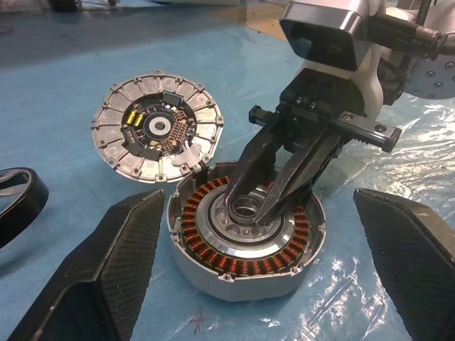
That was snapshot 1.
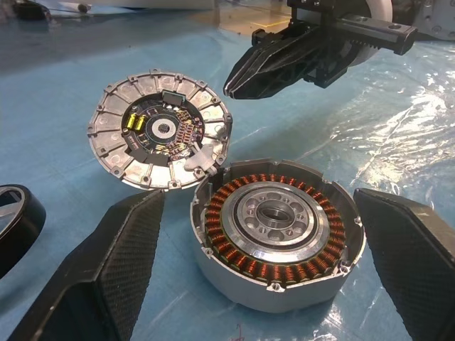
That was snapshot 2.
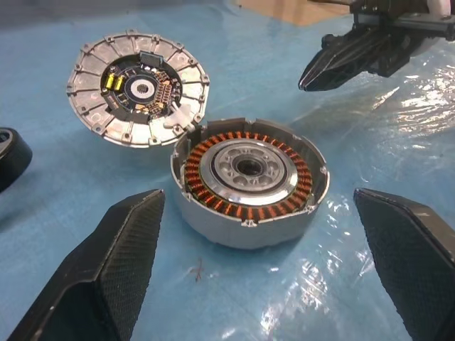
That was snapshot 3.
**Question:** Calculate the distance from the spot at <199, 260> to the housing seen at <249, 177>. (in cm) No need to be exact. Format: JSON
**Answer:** {"result_cm": 5}

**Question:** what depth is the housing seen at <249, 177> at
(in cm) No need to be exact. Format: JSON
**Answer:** {"result_cm": 16}

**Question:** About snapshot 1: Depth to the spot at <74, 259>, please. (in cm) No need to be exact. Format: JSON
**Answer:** {"result_cm": 6}

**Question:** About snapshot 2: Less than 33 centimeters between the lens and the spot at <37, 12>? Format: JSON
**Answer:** {"result": false}

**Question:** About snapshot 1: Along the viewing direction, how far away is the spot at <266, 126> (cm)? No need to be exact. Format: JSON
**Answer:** {"result_cm": 19}

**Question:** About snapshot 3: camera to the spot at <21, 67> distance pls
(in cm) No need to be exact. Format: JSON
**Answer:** {"result_cm": 32}

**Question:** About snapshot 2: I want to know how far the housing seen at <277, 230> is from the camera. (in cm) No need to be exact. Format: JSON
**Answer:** {"result_cm": 15}

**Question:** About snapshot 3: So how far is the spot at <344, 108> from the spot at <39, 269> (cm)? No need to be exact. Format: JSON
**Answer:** {"result_cm": 28}

